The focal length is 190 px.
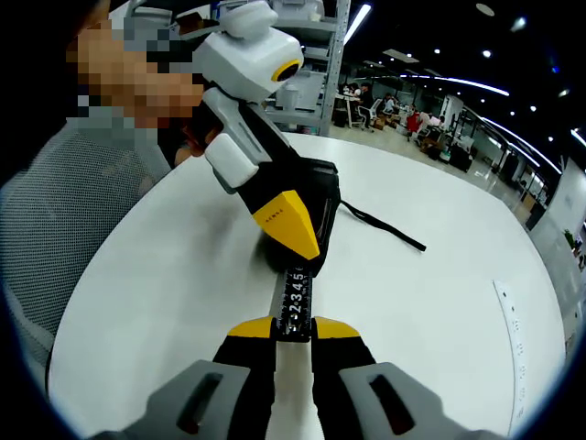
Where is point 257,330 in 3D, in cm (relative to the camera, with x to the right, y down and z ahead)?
(-1.9, 5.1, 8.4)

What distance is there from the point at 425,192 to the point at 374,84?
229.26 inches

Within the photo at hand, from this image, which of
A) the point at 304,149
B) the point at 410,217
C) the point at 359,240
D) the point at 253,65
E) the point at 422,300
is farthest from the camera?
the point at 304,149

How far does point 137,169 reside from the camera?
249mm

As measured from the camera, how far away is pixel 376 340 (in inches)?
5.09

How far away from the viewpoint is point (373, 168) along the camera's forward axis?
37.6 cm

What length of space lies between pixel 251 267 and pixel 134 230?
6.61 inches

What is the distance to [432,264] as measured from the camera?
0.639 ft

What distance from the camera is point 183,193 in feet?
0.807

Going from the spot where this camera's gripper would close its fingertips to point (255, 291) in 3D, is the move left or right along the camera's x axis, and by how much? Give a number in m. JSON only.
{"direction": "left", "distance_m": 0.039}

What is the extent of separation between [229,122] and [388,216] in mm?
236

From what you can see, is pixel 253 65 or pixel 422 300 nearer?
pixel 253 65

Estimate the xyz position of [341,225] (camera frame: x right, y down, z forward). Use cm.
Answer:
(5.4, 0.0, 22.9)

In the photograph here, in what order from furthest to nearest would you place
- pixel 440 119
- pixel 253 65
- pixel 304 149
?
pixel 440 119
pixel 304 149
pixel 253 65

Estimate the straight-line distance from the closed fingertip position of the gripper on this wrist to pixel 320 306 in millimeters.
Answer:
31

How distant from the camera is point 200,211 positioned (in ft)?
0.728

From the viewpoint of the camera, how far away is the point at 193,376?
0.150ft

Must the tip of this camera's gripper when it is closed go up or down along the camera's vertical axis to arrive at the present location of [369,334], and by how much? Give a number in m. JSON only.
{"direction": "down", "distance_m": 0.027}

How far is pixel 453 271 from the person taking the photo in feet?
0.613

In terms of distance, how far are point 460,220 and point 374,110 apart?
4.518 m

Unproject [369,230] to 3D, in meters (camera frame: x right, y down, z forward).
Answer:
(0.091, 0.005, 0.228)

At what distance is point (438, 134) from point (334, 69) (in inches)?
179.32

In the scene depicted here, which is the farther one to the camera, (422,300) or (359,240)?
(359,240)

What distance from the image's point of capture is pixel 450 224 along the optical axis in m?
0.266

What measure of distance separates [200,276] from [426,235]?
28.9 cm

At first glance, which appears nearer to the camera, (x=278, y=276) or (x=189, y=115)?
(x=189, y=115)

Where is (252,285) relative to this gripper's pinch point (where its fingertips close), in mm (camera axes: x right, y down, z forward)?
(-42, -10, 34)
